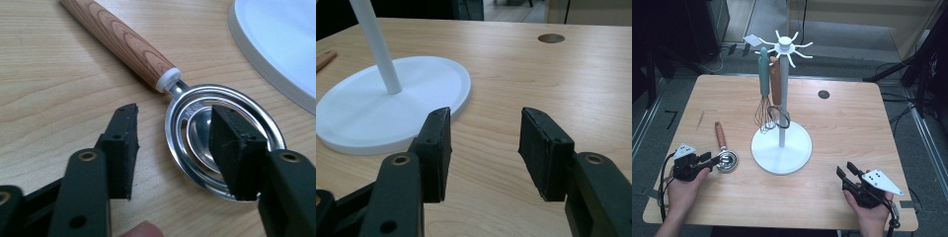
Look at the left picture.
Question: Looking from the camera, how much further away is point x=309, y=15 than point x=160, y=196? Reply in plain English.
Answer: Roughly 14 centimetres farther from the camera.

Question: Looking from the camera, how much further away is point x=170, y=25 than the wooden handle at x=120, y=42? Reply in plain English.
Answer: Roughly 5 centimetres farther from the camera.

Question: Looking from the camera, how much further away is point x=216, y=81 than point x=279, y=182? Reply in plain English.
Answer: Roughly 10 centimetres farther from the camera.

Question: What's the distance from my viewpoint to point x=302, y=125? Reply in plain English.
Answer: It's roughly 16 centimetres from the lens.

